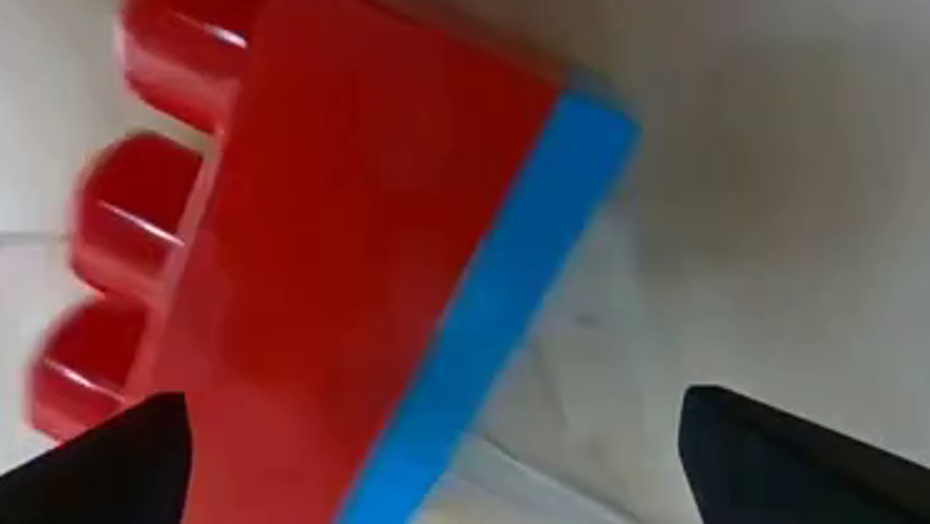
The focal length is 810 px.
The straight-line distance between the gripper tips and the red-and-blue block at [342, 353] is two centimetres.
